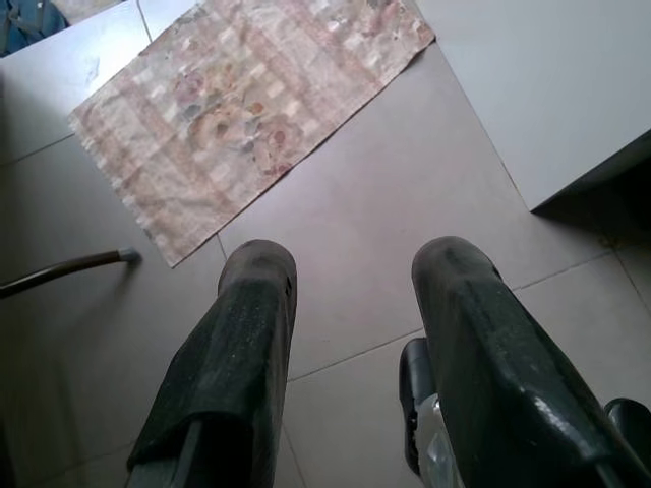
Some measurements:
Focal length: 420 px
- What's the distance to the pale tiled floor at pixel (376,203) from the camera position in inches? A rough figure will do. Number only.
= 27
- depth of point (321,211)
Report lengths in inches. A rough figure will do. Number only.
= 28
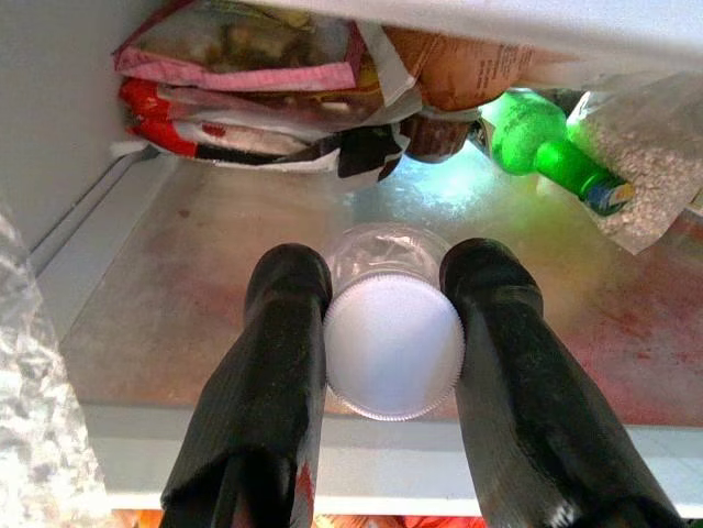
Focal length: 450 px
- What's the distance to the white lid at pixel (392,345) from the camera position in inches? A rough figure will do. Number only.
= 3
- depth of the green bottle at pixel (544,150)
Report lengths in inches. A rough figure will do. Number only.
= 14
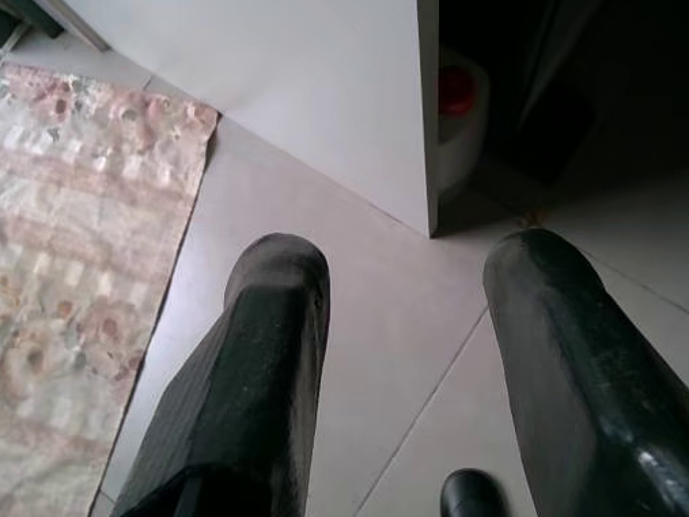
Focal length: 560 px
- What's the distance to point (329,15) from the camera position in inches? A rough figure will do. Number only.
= 11
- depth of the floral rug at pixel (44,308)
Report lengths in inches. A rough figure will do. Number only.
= 30
